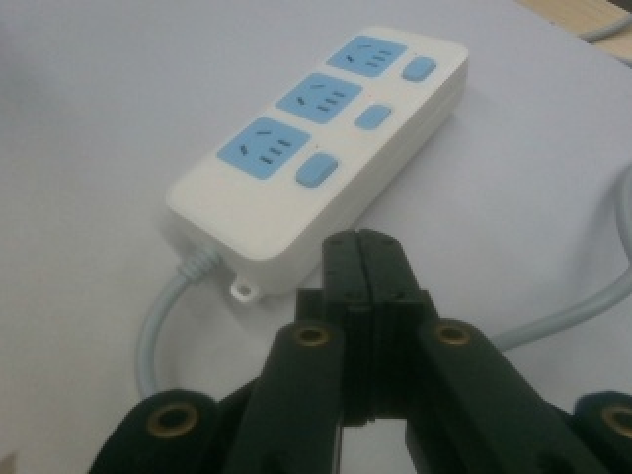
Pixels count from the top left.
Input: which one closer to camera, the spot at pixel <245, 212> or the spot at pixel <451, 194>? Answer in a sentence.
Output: Comparing how far the spot at pixel <245, 212> and the spot at pixel <451, 194> are from the camera, the nearer is the spot at pixel <245, 212>.
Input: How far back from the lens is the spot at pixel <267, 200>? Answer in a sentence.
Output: By my estimate, the spot at pixel <267, 200> is 182 millimetres from the camera.
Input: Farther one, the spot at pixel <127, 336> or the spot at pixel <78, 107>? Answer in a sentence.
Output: From the camera's viewpoint, the farther of the spot at pixel <127, 336> and the spot at pixel <78, 107> is the spot at pixel <78, 107>.
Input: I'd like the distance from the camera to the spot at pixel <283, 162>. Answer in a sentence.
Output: Measured from the camera, the spot at pixel <283, 162> is 193 millimetres away.
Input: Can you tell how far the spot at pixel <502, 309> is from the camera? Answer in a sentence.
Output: The image puts the spot at pixel <502, 309> at a depth of 200 millimetres.
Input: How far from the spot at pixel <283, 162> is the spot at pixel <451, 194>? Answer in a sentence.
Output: The spot at pixel <451, 194> and the spot at pixel <283, 162> are 96 millimetres apart.
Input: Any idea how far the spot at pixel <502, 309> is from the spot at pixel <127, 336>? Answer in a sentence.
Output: The spot at pixel <502, 309> and the spot at pixel <127, 336> sit about 171 millimetres from each other.
